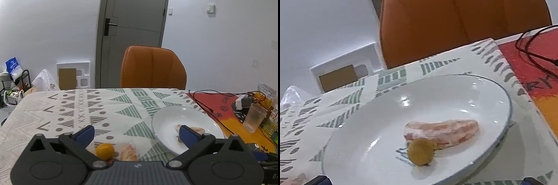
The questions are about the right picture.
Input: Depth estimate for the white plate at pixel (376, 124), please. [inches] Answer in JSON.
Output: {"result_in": 14.4}
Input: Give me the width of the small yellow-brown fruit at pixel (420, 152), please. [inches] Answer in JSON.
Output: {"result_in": 1.1}
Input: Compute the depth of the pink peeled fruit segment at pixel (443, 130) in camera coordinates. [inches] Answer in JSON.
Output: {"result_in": 11.7}
